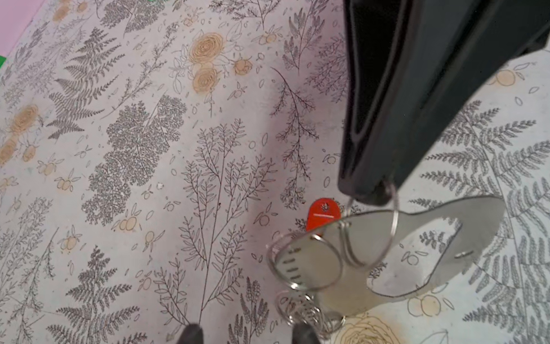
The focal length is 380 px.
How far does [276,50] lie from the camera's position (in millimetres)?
347

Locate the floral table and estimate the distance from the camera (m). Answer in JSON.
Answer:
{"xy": [75, 240], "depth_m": 0.328}

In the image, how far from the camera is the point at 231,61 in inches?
14.17

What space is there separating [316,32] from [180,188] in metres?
0.179

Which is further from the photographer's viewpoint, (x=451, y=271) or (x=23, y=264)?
(x=23, y=264)

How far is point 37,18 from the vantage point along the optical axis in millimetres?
521

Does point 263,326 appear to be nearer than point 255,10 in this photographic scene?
Yes

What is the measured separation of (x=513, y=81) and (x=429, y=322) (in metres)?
0.163

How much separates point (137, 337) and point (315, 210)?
151mm

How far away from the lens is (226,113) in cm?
33.5

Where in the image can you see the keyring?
[478,220]

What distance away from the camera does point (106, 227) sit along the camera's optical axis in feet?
1.061

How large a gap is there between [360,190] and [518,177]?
19.4 cm

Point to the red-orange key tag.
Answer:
(322,211)

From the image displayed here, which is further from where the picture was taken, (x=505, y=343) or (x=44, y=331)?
(x=44, y=331)

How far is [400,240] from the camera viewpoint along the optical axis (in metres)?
0.250

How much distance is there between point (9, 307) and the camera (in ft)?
1.052

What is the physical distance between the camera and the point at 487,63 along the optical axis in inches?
3.49

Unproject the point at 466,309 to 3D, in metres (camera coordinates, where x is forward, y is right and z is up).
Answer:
(0.226, 0.104, -0.069)

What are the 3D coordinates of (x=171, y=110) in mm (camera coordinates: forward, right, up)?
(358, -102, 57)
